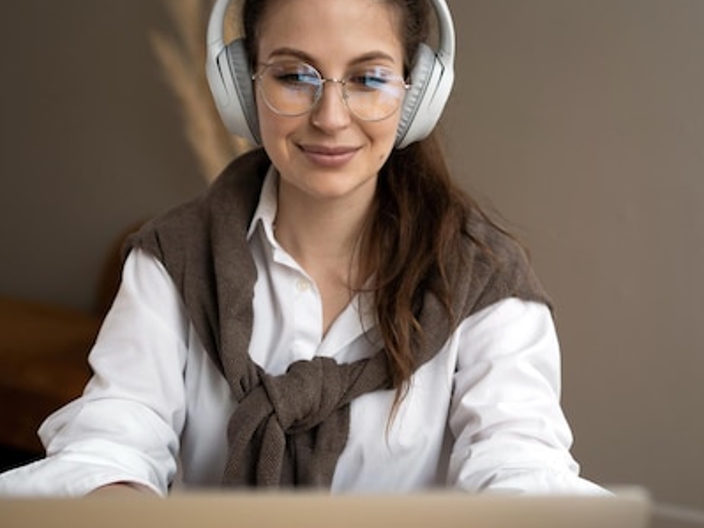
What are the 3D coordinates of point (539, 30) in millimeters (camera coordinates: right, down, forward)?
(487, -606, 2838)

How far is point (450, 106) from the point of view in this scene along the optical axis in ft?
9.76

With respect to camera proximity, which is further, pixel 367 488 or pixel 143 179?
pixel 143 179

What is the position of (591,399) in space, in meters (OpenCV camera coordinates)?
(0.64, 0.36, 2.90)

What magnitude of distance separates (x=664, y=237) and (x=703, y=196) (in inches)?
5.5

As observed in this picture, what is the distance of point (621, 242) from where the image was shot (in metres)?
2.79

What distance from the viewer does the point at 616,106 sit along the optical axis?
275cm

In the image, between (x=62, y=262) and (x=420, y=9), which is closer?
(x=420, y=9)

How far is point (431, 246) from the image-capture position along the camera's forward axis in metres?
1.35

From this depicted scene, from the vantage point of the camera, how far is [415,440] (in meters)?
1.33

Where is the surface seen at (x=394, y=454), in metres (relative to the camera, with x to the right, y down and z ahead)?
(0.05, 0.23, 1.33)

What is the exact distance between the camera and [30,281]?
4.08 m

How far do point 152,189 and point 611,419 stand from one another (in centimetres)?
169

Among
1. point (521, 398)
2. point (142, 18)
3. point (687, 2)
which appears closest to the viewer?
point (521, 398)

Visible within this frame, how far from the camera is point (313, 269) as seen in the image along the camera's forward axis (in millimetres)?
1403

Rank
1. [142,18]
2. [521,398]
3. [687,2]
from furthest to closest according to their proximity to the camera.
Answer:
[142,18] → [687,2] → [521,398]

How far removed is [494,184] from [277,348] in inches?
66.6

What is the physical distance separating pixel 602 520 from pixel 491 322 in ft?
2.43

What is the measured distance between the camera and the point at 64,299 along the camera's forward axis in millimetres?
3989

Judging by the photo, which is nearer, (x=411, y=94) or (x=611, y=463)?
(x=411, y=94)

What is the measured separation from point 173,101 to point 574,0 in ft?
4.68

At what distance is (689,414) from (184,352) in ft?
5.83

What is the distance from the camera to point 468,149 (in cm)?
300
